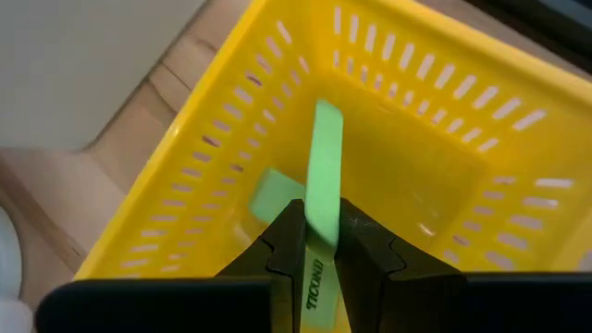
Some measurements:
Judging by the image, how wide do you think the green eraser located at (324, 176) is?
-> 11 mm.
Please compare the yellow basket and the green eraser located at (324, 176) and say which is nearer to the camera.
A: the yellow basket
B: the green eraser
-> B
